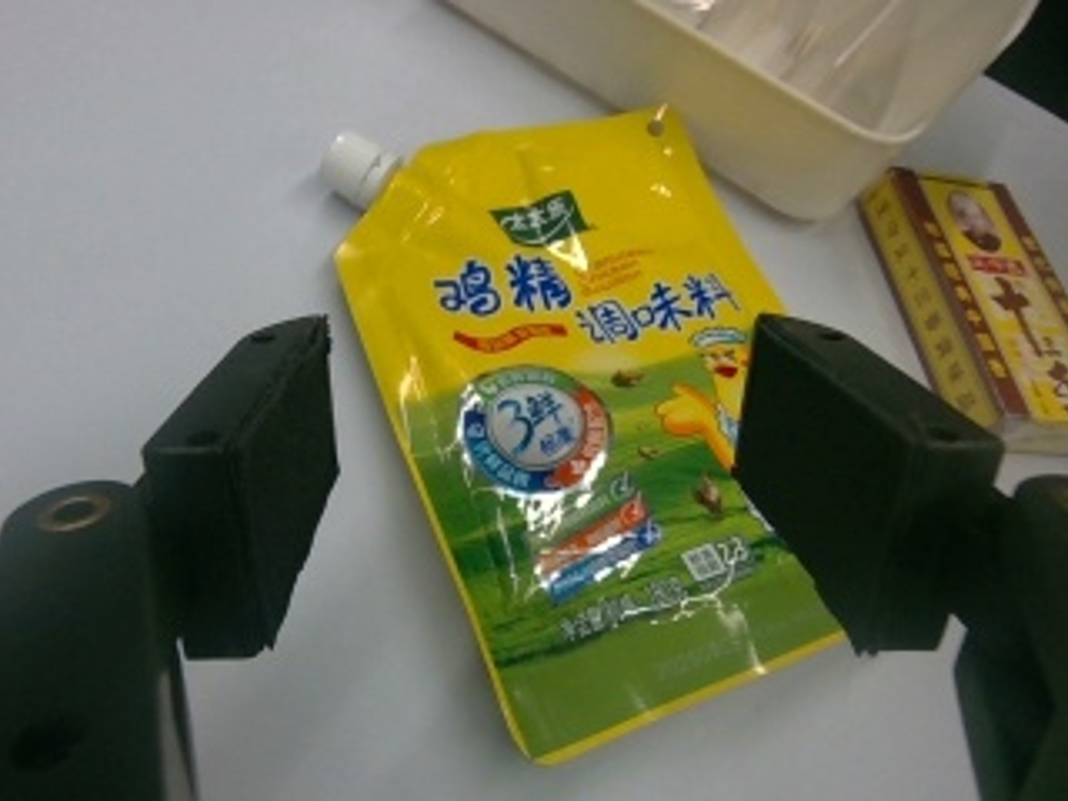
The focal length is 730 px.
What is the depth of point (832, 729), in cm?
19.3
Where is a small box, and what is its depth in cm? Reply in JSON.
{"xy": [1012, 358], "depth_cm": 25.4}
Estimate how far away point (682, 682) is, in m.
0.168
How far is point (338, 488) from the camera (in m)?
0.195
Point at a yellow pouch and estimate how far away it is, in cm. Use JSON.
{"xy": [555, 285], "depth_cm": 23.9}
